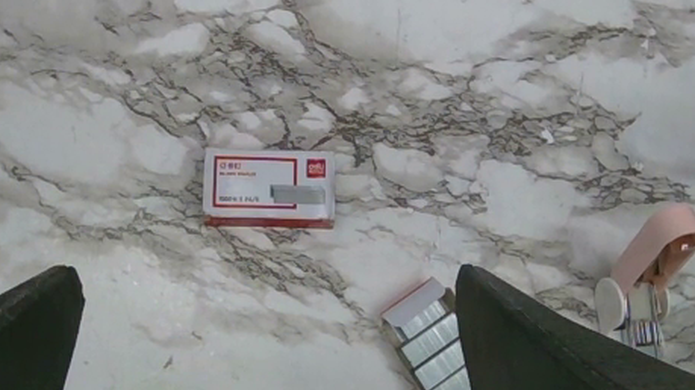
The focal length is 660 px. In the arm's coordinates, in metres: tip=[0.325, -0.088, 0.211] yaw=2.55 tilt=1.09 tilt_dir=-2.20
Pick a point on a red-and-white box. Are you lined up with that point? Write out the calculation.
Red-and-white box: pixel (267, 186)
Spot straight below the gripper: (251, 316)
Error right in the picture ≈ 0.006 m
Error up in the picture ≈ 0.066 m
Picture right, in the arm's axes = (cos(yaw), sin(yaw)) = (cos(2.55), sin(2.55)) = (-0.830, 0.558)
Picture up, in the arm's axes = (-sin(yaw), cos(yaw)) = (-0.558, -0.830)
Move = error right × picture right + error up × picture up = 0.006 × (-0.830, 0.558) + 0.066 × (-0.558, -0.830) = (-0.042, -0.051) m
Target = tip + move = (0.325, -0.088) + (-0.042, -0.051) = (0.283, -0.139) m
Distance to move = √((-0.042)² + (-0.051)²) = 0.066 m
Lined up (within 0.02 m)? 0.066 ≥ 0.02, so no
